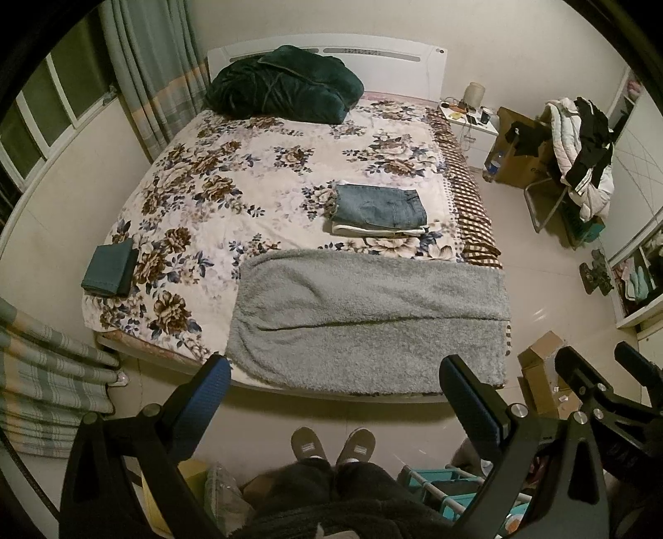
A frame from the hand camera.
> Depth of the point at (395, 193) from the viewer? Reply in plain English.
The camera depth at the point at (395, 193) is 85 cm.
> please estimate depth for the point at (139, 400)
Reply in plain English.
The z-distance from the camera to the point at (139, 400) is 96 cm.
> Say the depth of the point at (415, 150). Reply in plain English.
Seen from the camera, the point at (415, 150) lies at a depth of 114 cm.
